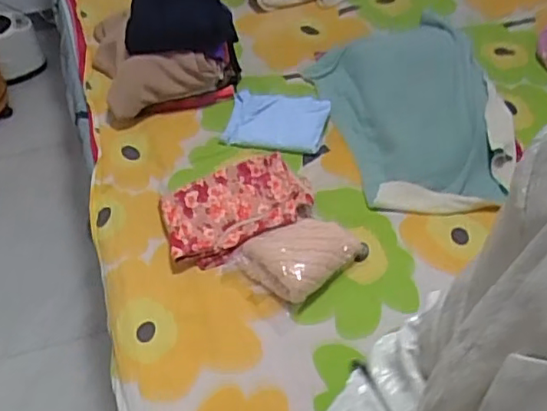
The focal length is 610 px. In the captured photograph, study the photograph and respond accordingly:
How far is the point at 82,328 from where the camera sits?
5.852 feet

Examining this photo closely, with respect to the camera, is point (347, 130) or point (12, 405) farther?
point (12, 405)

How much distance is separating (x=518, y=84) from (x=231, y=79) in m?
0.66

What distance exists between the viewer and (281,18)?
5.359ft

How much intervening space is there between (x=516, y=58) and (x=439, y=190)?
504mm

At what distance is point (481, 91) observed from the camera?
4.636 feet

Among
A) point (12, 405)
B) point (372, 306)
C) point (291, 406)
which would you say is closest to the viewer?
point (291, 406)

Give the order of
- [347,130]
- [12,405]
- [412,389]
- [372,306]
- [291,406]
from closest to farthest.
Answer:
[412,389], [291,406], [372,306], [347,130], [12,405]

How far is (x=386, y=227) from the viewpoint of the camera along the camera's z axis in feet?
3.89

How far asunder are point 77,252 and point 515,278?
5.936 ft

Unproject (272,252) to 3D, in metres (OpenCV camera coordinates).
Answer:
(-0.002, 0.085, 1.108)

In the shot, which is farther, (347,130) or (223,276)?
(347,130)

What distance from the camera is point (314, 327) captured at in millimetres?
1066

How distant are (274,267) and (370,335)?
0.21 metres

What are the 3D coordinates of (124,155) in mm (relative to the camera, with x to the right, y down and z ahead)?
(-363, -121, 1483)

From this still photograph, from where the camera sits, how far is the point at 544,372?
9.64 inches

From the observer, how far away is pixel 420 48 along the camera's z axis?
1470 mm

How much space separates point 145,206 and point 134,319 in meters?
0.26

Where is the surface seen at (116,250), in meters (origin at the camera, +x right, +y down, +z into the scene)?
(-0.329, 0.094, 1.270)

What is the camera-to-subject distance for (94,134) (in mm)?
1505

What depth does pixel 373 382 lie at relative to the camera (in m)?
0.44

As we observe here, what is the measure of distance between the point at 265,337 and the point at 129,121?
0.67m

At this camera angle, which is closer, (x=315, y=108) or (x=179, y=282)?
(x=179, y=282)
